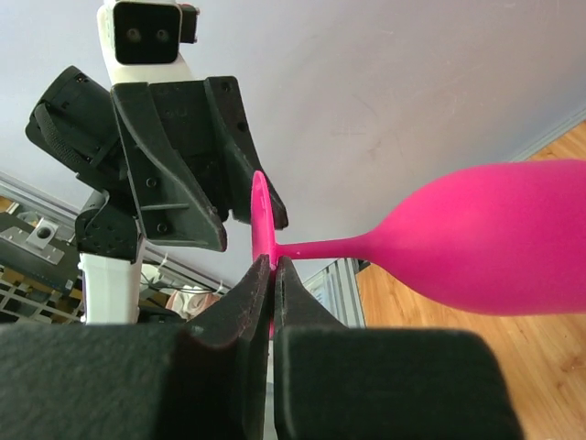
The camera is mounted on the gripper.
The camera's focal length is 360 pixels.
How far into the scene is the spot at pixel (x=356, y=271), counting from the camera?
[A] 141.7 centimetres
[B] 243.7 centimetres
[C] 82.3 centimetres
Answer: [C]
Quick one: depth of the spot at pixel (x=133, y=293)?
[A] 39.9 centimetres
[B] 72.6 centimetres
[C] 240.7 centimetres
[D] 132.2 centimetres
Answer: [A]
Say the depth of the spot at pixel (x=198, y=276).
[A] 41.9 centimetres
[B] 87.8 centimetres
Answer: [B]
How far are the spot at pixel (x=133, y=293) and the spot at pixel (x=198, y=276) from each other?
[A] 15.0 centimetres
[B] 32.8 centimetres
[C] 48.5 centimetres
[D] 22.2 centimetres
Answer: [C]
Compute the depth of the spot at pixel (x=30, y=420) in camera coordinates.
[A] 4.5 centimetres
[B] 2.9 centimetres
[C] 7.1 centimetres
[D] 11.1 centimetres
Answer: [B]
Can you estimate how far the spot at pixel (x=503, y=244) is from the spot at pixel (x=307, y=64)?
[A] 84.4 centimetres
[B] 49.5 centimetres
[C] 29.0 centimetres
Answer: [B]
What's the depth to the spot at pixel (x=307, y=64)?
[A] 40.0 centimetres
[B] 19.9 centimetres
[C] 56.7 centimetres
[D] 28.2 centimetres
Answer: [C]
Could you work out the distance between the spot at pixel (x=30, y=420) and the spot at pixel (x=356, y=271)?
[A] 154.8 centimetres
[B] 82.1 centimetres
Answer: [B]
